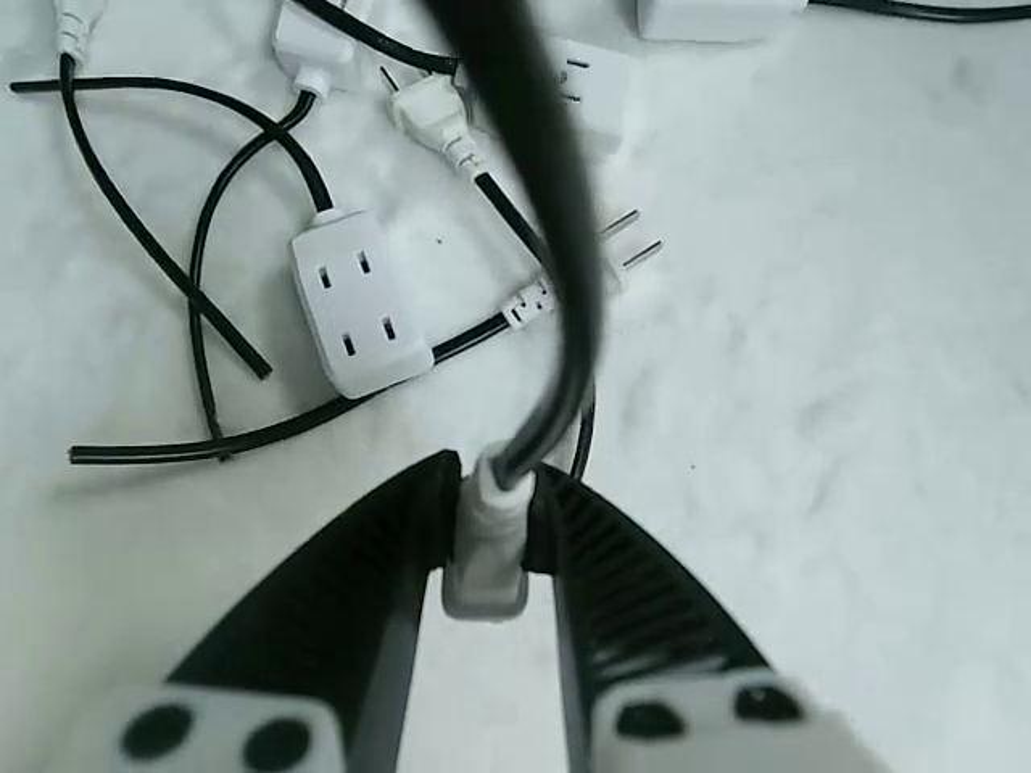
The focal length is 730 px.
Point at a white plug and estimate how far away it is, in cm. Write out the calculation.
Location: (484, 562)
Edge pixels: (454, 533), (526, 543)
Size in pixels = √((526 − 454)² + (543 − 533)²) = 73 px
Physical size ≈ 1.3 cm
Distance = focal length × physical size ÷ size in pixels = 730 × 1.3 ÷ 73 = 13.0 cm
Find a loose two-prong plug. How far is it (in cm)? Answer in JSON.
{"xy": [616, 277], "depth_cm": 22.1}
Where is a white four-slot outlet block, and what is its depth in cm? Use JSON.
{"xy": [358, 305], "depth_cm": 20.9}
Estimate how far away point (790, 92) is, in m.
0.25
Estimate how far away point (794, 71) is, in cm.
24.9
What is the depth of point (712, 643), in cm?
8.8
